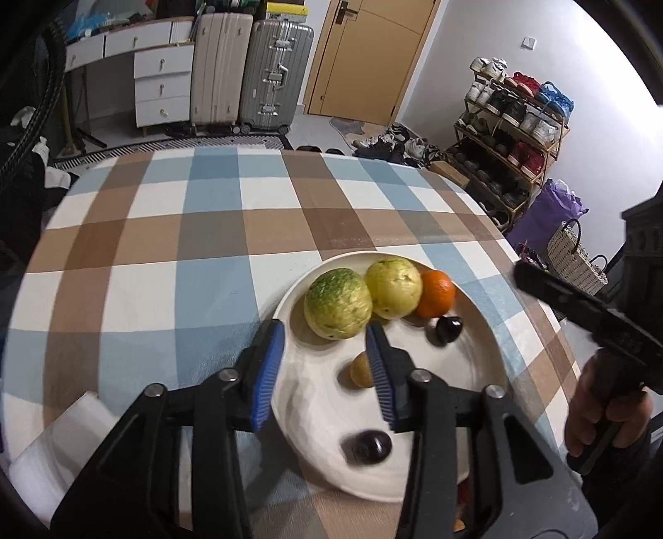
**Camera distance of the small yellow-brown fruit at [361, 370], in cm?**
14.9 cm

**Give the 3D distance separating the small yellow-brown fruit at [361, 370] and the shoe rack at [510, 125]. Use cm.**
153.0 cm

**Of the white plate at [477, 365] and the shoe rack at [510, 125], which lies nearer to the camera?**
The white plate

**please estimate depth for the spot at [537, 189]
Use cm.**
101.3 cm

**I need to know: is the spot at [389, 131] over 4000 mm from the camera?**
No

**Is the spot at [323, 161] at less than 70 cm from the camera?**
Yes

